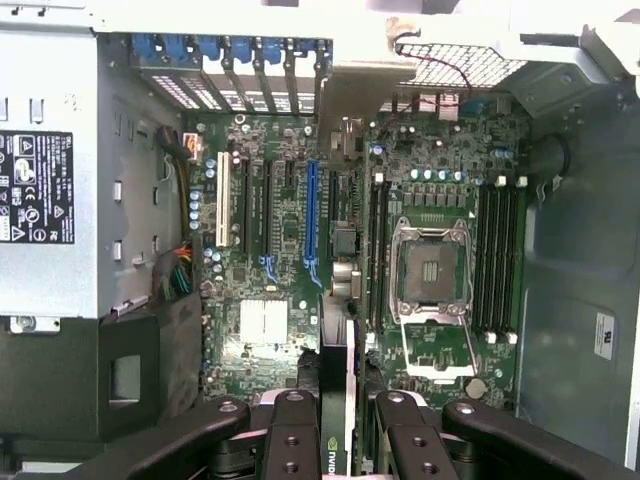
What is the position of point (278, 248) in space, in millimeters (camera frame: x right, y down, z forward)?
(-38, 4, 373)

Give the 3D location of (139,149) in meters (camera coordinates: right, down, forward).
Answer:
(-0.128, -0.068, 0.279)

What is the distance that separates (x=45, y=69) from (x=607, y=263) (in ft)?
1.221

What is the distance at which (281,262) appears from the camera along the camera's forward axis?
0.374m

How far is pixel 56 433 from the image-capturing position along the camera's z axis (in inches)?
9.11

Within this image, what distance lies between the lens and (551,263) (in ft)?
1.105

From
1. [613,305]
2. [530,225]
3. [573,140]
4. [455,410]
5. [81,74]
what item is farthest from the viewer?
[530,225]

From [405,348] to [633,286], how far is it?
0.174m

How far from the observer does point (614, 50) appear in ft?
0.738

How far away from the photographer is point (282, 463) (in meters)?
0.075

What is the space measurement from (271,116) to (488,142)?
0.679 feet

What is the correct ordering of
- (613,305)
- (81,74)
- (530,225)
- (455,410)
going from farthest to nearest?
(530,225) > (613,305) > (81,74) > (455,410)

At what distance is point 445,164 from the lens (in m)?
0.371

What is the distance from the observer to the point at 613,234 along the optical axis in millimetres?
260

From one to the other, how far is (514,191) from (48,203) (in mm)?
371

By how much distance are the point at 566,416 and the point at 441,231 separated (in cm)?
18.0

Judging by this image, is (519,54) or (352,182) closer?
(519,54)

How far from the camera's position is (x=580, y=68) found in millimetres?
238

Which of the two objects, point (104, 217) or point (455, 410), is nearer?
point (455, 410)

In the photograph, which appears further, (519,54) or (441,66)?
(441,66)

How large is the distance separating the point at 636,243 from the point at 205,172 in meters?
0.333

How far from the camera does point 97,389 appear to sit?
0.230 meters

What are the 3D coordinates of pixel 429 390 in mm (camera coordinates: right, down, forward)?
(108, 143, 384)
